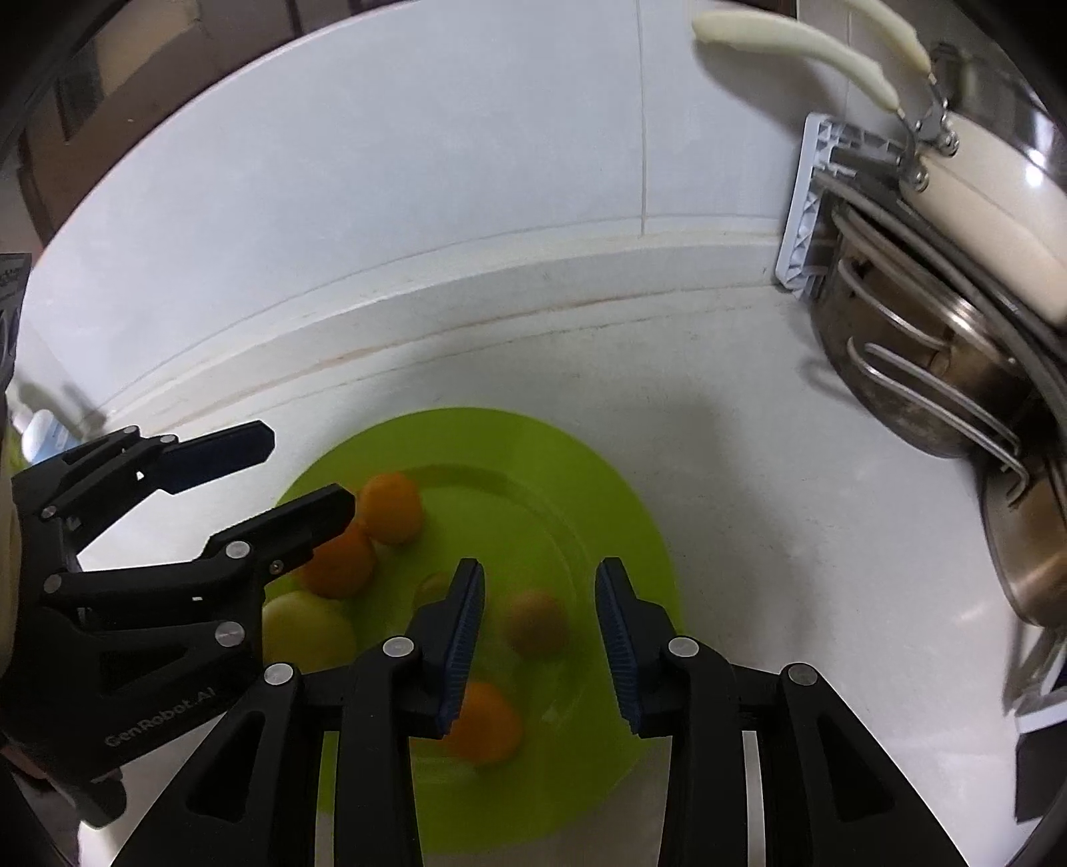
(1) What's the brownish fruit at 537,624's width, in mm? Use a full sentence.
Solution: The brownish fruit at 537,624 is approximately 26 mm in width.
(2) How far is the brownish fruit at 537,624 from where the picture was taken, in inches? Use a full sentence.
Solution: Relative to the camera, the brownish fruit at 537,624 sits at a depth of 5.9 in.
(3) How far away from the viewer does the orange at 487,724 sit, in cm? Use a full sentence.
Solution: The orange at 487,724 appears at a camera distance of 12.4 cm.
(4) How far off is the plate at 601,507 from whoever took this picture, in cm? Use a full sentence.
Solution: Looking through the camera, the plate at 601,507 is about 18.5 cm away.
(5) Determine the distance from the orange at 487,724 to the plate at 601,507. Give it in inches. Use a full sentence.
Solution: The 3D distance between the orange at 487,724 and the plate at 601,507 comes to 4.1 in.
